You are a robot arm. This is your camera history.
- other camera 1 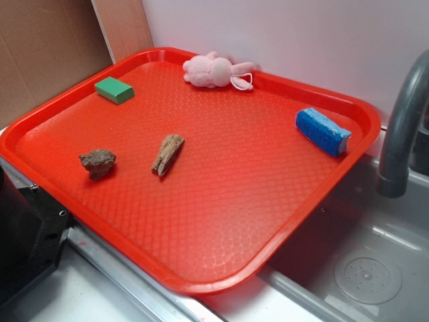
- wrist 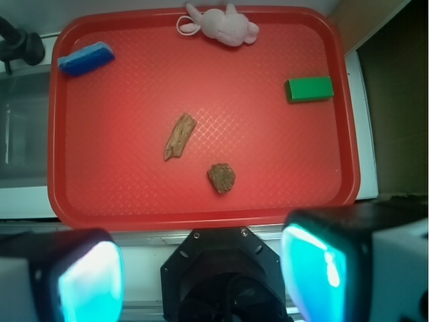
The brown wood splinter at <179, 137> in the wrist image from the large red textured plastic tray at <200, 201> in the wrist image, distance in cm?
8.9 centimetres
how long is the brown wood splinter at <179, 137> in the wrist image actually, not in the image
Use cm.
6.5 centimetres
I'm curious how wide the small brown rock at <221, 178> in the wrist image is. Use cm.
3.2 centimetres
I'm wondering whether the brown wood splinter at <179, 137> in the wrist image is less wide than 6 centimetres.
yep
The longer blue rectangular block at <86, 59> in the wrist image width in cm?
3.0 centimetres
